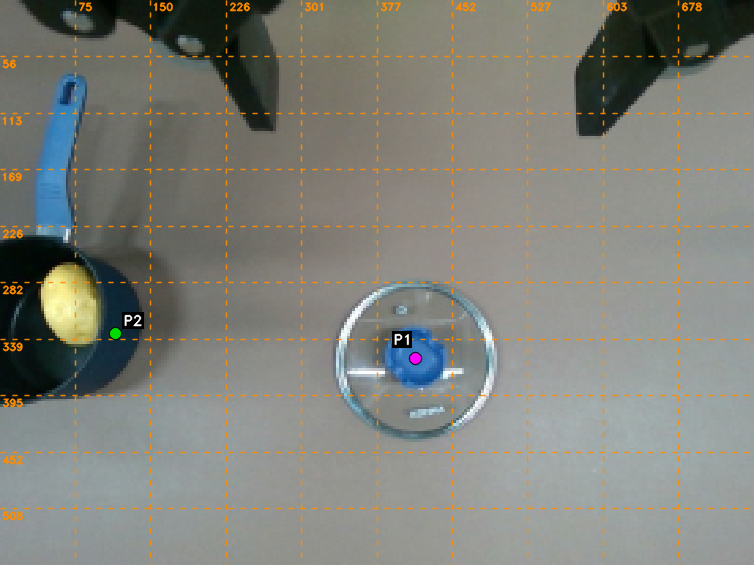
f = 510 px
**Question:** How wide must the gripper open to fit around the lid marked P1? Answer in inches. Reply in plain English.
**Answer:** I'd estimate 6.8 in.

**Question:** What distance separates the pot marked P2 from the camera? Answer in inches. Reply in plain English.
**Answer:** The camera is 20.5 in from the pot marked P2.

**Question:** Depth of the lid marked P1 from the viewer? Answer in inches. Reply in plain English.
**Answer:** Roughly 19.9 in.

